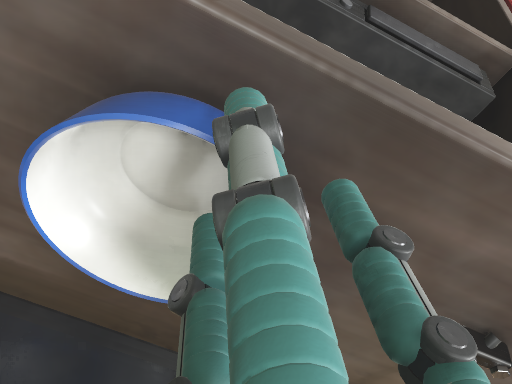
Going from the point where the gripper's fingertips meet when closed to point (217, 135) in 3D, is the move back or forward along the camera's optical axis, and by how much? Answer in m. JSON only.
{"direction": "back", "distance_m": 0.050}

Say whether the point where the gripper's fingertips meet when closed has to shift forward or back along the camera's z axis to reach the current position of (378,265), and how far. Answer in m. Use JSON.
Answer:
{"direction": "back", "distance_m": 0.031}

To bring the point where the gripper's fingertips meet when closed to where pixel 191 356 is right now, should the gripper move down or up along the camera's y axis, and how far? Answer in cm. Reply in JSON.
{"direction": "down", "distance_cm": 4.6}

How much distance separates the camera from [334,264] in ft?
1.083

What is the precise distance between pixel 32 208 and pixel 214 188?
0.101 metres

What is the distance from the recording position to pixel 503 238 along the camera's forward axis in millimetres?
289

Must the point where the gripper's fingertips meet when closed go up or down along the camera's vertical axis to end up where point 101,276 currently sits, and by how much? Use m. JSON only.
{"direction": "down", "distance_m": 0.050}

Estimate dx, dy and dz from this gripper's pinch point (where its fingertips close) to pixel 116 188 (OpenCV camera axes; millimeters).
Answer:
(-92, -4, 112)

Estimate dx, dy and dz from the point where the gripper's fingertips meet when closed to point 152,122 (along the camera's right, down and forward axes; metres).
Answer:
(-0.048, -0.030, 0.015)

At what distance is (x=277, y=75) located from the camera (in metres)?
0.232

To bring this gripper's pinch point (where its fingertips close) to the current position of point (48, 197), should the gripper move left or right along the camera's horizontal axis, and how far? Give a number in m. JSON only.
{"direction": "left", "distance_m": 0.119}

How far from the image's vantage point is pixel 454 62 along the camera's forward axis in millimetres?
501

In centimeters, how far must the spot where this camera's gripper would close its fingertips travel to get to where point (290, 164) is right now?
9.8

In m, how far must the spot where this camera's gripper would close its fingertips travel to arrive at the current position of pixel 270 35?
0.088

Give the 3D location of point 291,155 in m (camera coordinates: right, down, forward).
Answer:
(0.020, -0.021, 0.266)

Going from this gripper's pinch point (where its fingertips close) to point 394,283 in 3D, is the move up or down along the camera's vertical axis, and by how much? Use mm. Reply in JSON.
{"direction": "down", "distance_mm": 25}

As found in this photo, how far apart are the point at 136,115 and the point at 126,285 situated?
0.136 metres

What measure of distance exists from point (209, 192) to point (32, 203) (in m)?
0.099

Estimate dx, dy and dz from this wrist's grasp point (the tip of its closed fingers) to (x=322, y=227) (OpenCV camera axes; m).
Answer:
(0.039, 0.022, 0.129)

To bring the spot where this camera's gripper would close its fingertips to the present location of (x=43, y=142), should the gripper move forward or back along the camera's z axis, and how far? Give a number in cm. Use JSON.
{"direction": "forward", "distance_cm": 3.3}
